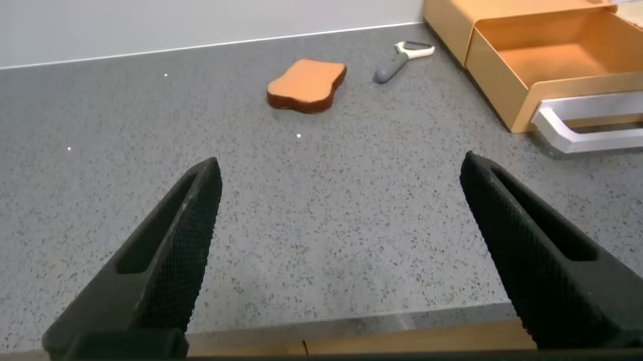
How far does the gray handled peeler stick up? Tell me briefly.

It stands 15 millimetres high.

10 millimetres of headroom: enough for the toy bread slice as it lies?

no

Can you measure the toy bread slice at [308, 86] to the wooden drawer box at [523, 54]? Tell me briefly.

About 332 millimetres apart.

